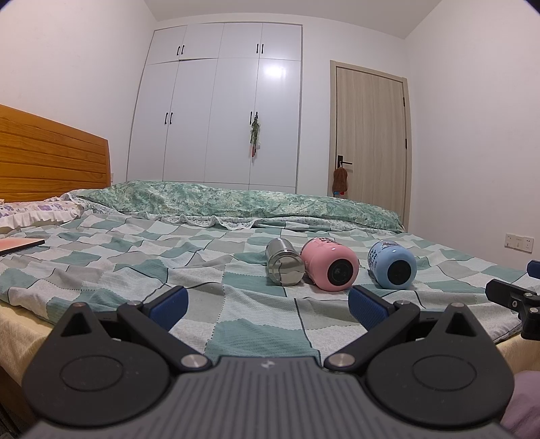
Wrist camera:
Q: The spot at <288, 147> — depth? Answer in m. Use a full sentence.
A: In this image, the depth of the spot at <288, 147> is roughly 2.254 meters.
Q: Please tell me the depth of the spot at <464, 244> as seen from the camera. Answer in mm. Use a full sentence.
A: The spot at <464, 244> has a depth from the camera of 1499 millimeters.
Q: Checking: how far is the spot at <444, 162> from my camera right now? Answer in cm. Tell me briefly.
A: The spot at <444, 162> is at a depth of 177.5 centimeters.
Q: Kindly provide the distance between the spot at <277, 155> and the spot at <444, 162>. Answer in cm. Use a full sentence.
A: A straight line from the spot at <277, 155> to the spot at <444, 162> would be 153.6 centimeters long.
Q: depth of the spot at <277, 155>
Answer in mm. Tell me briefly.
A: The depth of the spot at <277, 155> is 2259 millimeters.
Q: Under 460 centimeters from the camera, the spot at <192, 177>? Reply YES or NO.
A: YES
